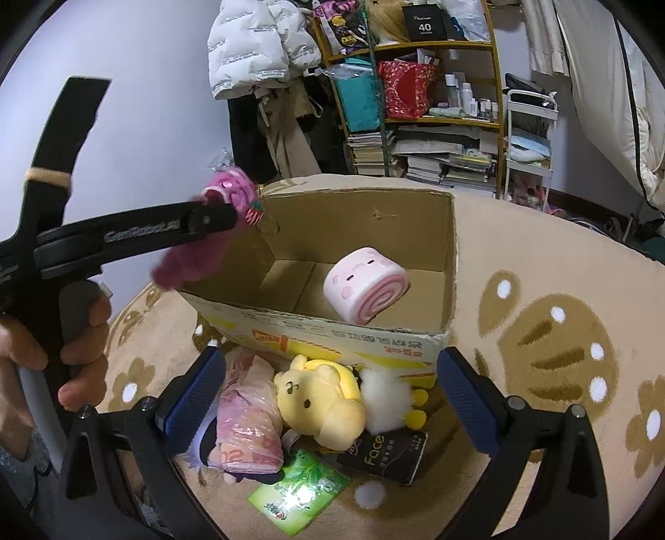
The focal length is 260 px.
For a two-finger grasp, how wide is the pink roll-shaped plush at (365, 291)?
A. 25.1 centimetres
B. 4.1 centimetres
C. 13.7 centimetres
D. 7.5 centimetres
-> D.
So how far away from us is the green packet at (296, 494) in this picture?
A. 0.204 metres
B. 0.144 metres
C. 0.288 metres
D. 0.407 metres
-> B.
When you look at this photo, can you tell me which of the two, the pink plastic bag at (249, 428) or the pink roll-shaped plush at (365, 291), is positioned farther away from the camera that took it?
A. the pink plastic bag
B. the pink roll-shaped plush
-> B.
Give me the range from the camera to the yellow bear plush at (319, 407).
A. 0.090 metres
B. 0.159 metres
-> B.
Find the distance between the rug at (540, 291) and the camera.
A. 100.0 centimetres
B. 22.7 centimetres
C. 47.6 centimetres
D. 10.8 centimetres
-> B.
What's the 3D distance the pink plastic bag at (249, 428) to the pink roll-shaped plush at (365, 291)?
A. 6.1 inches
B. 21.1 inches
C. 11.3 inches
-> A.
